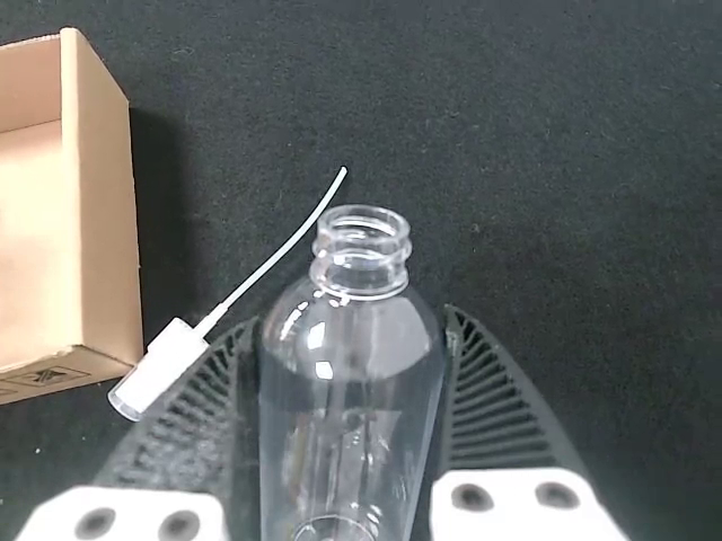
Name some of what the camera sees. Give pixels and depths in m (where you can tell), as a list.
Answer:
- box (96, 227): 0.208 m
- open clear bottle (350, 338)

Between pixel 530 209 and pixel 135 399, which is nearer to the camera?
pixel 135 399

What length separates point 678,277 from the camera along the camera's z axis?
220 millimetres

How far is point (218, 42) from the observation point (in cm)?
29.5

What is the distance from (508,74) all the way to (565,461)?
0.754 feet

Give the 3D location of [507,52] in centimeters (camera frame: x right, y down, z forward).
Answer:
(8.1, -11.3, 27.3)

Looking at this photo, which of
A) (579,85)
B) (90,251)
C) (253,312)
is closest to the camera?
(90,251)

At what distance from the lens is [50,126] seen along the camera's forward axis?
0.28 meters

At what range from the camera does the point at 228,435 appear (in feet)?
0.30

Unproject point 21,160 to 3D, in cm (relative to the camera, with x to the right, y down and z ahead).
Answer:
(-17.8, -5.6, 27.5)

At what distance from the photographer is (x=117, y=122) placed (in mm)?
256

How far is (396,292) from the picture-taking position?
0.11 m

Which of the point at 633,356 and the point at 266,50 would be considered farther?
the point at 266,50

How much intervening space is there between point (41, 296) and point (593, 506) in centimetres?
25.0

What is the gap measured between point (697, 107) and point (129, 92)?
29.6cm

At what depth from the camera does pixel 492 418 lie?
93 mm

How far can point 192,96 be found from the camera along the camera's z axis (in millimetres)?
282

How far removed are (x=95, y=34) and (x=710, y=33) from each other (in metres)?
0.34
